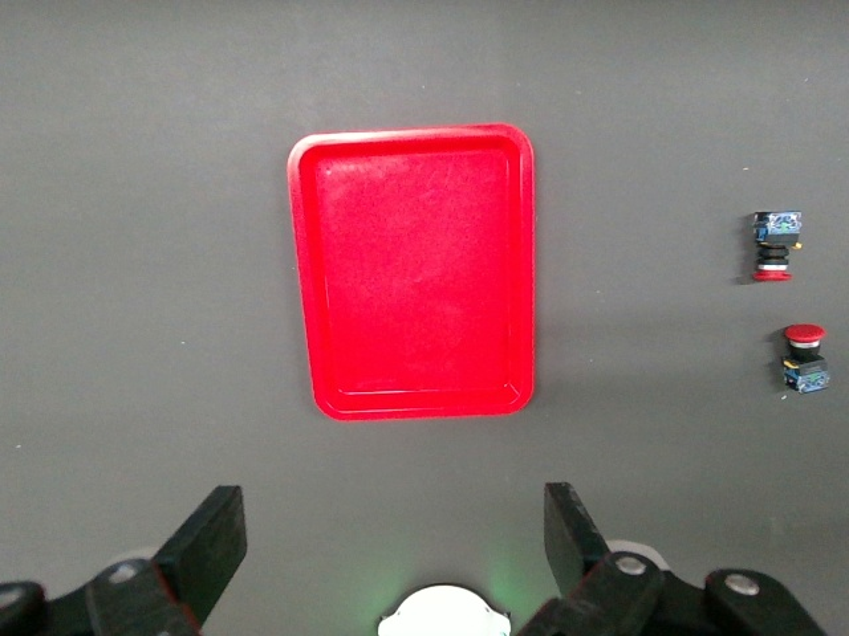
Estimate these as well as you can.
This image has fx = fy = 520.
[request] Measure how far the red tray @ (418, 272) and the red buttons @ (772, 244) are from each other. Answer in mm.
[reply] Straight line: 399mm.
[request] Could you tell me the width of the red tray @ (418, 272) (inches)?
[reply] About 10.6in, judging by the image.
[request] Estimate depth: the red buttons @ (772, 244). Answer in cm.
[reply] It's 57.0cm away.
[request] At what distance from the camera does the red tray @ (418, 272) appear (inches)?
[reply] I'd say 23.8in.
